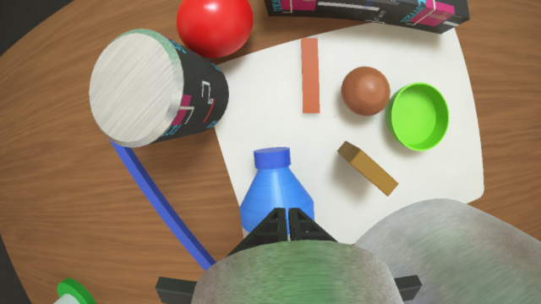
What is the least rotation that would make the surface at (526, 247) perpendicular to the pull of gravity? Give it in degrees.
89 degrees.
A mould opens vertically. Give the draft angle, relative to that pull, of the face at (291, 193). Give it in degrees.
42 degrees.
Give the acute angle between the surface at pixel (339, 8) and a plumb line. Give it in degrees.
0 degrees.
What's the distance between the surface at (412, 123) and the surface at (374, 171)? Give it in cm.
8.7 cm.
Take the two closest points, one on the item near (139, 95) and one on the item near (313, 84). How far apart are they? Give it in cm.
6.8 cm.
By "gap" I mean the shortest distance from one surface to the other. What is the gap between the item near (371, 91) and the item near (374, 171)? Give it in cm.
2.5 cm.
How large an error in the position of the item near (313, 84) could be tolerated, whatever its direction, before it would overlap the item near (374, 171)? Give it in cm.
3.5 cm.
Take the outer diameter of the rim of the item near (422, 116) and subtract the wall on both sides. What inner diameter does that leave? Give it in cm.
5.9 cm.
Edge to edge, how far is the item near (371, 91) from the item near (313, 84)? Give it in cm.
2.0 cm.
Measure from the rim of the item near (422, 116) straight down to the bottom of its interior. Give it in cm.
2.1 cm.
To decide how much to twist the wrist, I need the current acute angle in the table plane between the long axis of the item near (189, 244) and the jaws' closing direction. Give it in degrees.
52 degrees.
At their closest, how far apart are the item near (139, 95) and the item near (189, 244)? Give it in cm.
5.8 cm.
